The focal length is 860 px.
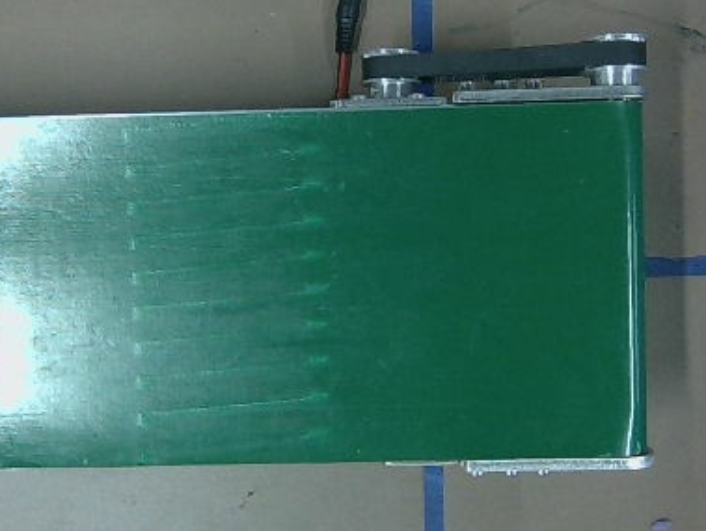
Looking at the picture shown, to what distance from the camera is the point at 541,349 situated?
35.9 cm

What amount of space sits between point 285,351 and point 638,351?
148mm

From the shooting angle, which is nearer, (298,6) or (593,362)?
(593,362)

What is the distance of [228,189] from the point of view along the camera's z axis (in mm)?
362

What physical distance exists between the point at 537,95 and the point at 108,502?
0.289 meters

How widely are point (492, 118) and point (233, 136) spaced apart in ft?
0.354

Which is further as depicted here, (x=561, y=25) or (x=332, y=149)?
(x=561, y=25)

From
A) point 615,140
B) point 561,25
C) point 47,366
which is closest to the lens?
point 615,140

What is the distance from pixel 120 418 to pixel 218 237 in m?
0.087

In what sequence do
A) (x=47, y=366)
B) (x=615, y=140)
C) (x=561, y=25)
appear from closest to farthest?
(x=615, y=140) < (x=47, y=366) < (x=561, y=25)

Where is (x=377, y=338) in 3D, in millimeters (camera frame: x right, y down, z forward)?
(10, 30, 363)

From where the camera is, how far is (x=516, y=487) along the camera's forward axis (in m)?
0.430

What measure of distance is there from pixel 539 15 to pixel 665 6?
2.43 inches

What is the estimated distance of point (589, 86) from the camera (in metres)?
0.360

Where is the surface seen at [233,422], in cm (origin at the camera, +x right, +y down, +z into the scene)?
(-5.0, 6.6, 36.9)

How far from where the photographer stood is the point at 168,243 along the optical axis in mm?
366

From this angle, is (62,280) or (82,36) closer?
(62,280)

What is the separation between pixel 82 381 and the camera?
1.221ft

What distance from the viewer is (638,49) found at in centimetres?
34.6

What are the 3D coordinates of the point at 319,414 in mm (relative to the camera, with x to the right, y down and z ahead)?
(-14, 63, 367)

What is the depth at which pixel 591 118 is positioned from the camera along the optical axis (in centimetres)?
34.9

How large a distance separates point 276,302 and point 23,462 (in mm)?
127

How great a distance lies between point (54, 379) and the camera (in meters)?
0.373
